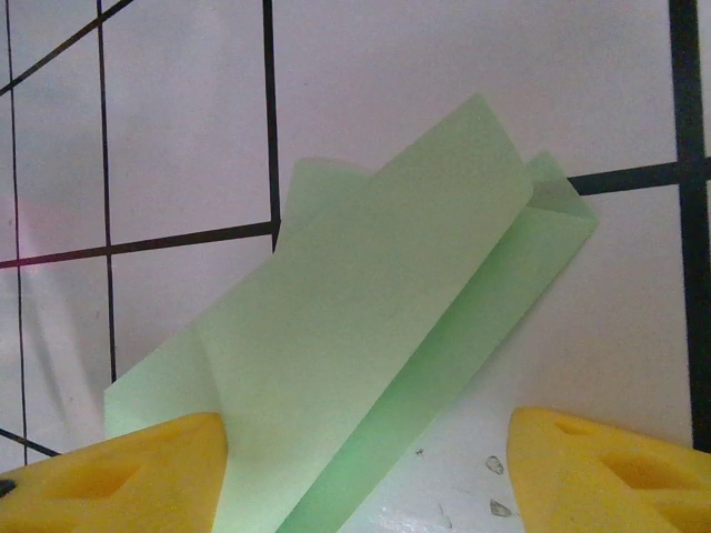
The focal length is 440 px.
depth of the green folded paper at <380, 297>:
10 cm
